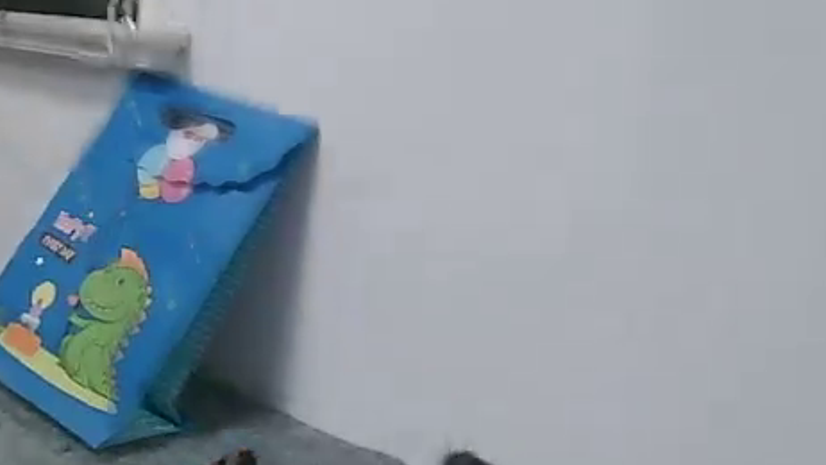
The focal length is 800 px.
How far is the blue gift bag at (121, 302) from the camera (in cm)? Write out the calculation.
True size: about 27.4 cm
Opposite edges: (47, 412), (254, 107)
Size in the image = sqrt((254 - 47)^2 + (412 - 107)^2) = 369 px
Depth = focal length * true size / size in the image = 800 * 27.4 / 369 = 59.4 cm
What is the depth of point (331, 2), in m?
0.58
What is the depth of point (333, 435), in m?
0.60
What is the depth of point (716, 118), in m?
0.43
